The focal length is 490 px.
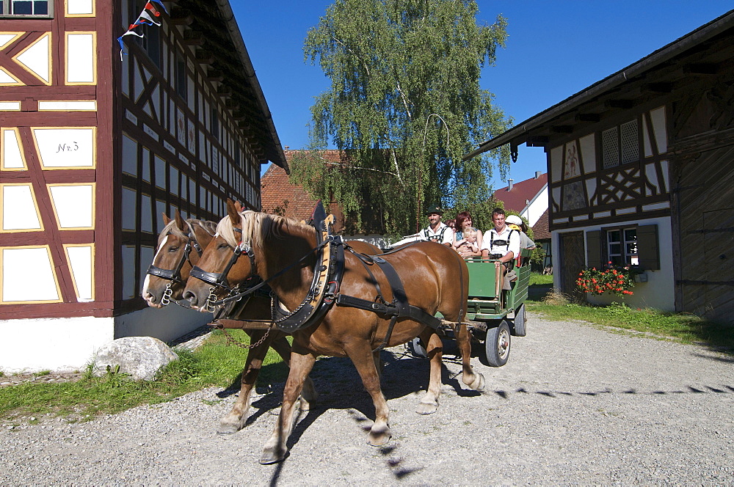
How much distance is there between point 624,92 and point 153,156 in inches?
372

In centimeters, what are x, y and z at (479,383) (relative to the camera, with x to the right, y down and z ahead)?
(106, 132, 461)

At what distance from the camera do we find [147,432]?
3.86 m

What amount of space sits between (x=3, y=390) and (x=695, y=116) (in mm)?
11757

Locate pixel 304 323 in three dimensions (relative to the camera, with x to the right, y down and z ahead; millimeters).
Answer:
(-401, 515, 3164)

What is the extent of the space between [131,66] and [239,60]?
3.15 meters

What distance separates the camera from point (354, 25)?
18.8 metres

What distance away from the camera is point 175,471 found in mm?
3127

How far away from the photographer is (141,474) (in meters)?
3.11

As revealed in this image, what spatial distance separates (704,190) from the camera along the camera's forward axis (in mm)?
9320

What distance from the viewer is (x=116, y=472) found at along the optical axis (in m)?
3.13

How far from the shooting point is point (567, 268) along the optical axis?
1354 centimetres

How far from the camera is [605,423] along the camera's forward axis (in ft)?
12.8

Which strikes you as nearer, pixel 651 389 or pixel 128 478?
pixel 128 478

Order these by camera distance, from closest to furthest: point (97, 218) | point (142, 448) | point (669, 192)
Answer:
point (142, 448) → point (97, 218) → point (669, 192)

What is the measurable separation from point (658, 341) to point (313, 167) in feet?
50.4

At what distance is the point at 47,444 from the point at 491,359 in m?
4.39

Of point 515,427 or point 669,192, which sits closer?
point 515,427

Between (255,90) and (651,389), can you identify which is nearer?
(651,389)

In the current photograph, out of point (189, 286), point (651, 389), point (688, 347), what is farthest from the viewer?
point (688, 347)

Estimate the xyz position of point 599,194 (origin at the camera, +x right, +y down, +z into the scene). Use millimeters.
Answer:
(5833, -1226, 12289)

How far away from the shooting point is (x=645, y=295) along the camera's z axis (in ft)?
35.6

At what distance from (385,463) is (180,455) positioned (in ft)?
4.70
